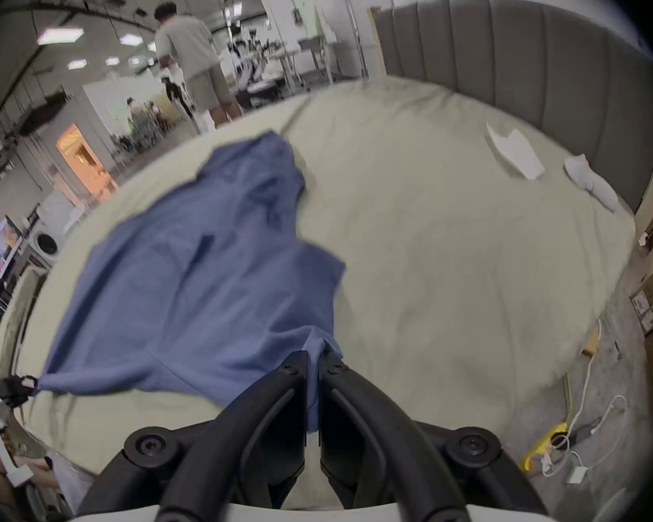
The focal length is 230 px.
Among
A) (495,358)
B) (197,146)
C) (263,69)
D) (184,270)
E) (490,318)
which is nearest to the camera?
(495,358)

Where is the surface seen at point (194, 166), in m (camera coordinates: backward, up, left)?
(-0.523, 0.265, 0.364)

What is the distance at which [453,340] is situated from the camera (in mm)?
152

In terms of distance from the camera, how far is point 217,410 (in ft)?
0.484

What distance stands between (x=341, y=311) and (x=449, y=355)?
0.096 metres

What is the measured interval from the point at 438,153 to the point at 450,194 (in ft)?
0.365

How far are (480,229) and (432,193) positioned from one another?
0.079 meters

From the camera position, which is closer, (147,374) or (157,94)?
(147,374)

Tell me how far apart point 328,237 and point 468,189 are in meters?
0.198

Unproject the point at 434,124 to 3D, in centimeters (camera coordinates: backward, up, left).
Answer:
(-38.3, 28.2, -23.0)

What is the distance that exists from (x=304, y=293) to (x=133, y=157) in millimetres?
6746

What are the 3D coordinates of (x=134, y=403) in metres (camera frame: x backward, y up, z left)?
(-0.153, -0.160, 0.210)

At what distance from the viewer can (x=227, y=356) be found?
0.169 meters

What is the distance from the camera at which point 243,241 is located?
255mm

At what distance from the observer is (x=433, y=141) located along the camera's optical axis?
0.340m

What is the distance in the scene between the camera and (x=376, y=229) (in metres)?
0.240

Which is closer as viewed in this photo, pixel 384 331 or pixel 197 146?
pixel 384 331

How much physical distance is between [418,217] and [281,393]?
22.8cm

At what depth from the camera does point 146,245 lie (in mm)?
306

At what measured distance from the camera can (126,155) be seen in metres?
3.838

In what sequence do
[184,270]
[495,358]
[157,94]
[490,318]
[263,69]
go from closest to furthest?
[495,358] → [490,318] → [184,270] → [263,69] → [157,94]

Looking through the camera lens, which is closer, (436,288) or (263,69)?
(436,288)

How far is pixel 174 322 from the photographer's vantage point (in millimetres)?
205
